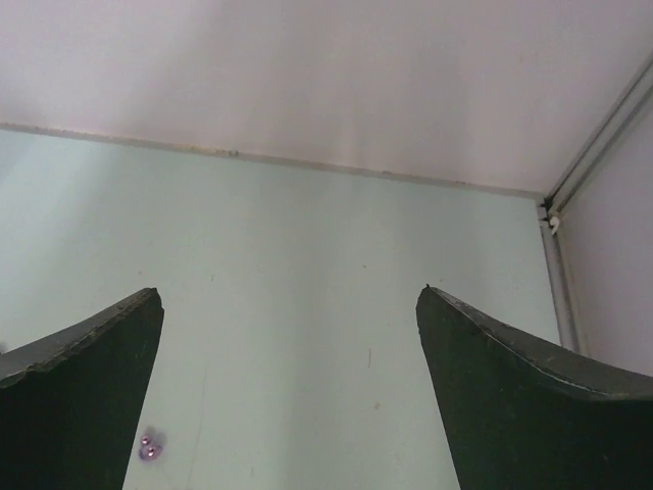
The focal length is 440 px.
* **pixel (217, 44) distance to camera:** 60.5 centimeters
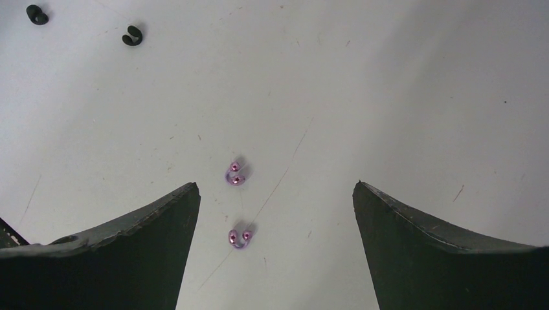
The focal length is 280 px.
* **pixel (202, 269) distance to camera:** 34.4 centimeters
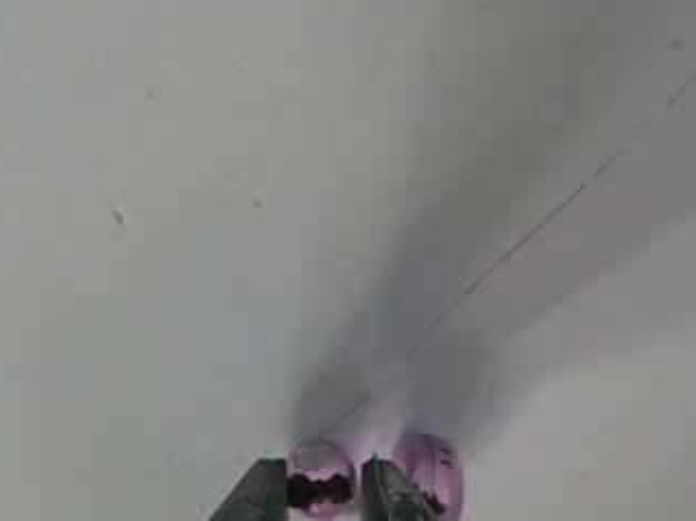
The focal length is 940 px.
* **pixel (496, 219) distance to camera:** 14.4 centimeters
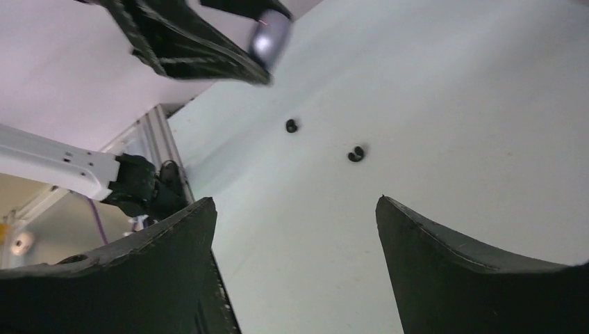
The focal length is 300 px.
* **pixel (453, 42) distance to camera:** 50.7 centimeters
